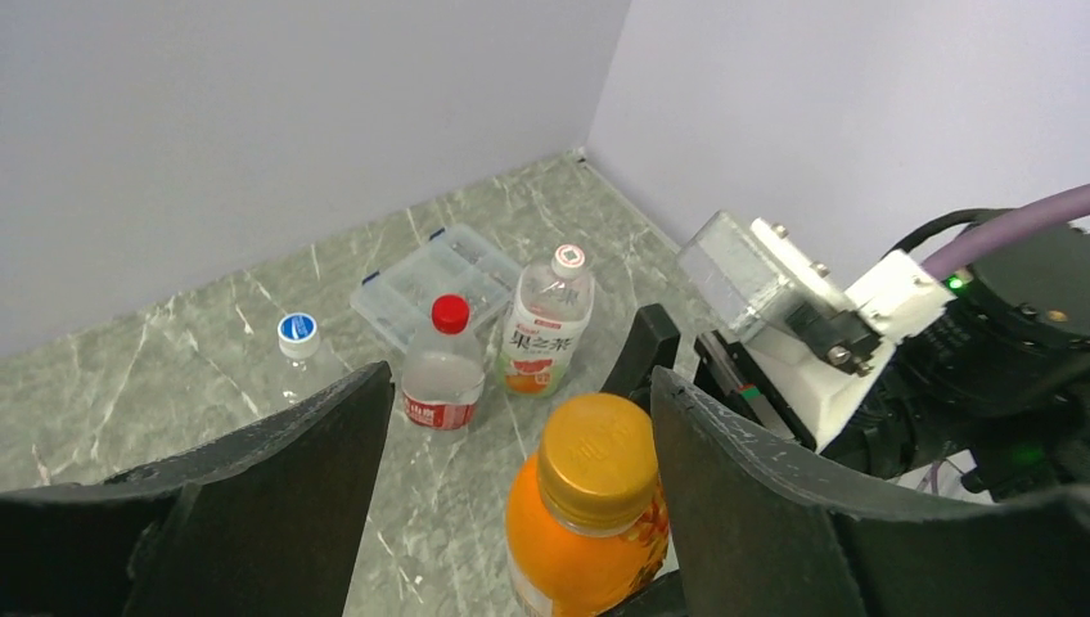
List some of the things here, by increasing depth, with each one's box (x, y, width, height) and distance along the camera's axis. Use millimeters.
bottle with white cap: [270, 312, 77, 98]; 467 mm
clear bottle with red cap: [401, 294, 84, 137]; 527 mm
bottle with white cap: [497, 244, 98, 152]; 558 mm
clear plastic box: [350, 224, 172, 127]; 694 mm

